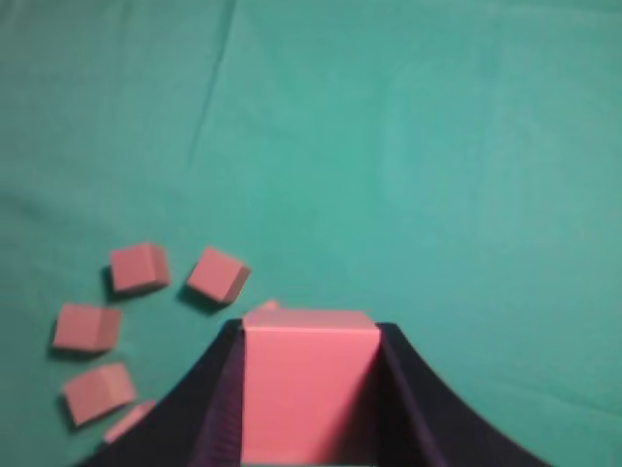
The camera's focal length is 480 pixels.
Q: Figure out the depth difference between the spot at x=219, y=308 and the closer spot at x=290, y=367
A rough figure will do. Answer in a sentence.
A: Depth-wise, the spot at x=219, y=308 exceeds the spot at x=290, y=367 by 24 cm.
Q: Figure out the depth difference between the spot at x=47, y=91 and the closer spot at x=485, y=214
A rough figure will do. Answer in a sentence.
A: Depth-wise, the spot at x=47, y=91 exceeds the spot at x=485, y=214 by 7 cm.
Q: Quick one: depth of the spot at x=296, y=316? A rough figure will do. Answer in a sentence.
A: The spot at x=296, y=316 has a depth from the camera of 12 cm.
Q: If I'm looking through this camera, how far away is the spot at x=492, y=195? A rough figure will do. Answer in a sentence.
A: From the lens, the spot at x=492, y=195 is about 36 cm away.
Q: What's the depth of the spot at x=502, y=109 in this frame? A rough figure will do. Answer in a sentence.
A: Along the camera's viewing axis, the spot at x=502, y=109 is 38 cm out.
